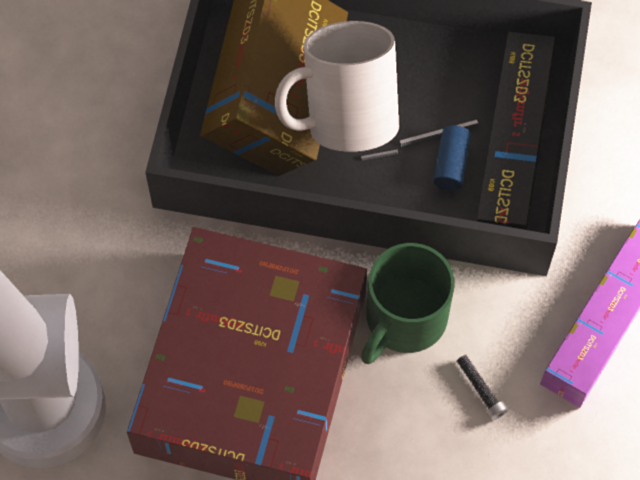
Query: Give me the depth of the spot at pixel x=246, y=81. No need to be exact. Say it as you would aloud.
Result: one hundred fifty-one centimetres
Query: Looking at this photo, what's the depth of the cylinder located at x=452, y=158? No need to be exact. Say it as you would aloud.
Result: one hundred fifty-six centimetres
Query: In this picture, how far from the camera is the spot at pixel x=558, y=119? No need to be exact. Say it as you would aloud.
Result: one hundred sixty-one centimetres
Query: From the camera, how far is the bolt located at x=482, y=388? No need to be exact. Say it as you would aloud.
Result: one hundred forty-nine centimetres
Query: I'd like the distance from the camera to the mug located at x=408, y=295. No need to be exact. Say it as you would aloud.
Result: one hundred fifty-four centimetres
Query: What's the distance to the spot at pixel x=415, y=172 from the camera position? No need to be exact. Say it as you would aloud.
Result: one hundred fifty-nine centimetres
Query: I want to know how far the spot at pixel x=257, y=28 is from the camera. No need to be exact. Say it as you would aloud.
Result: one hundred fifty-three centimetres
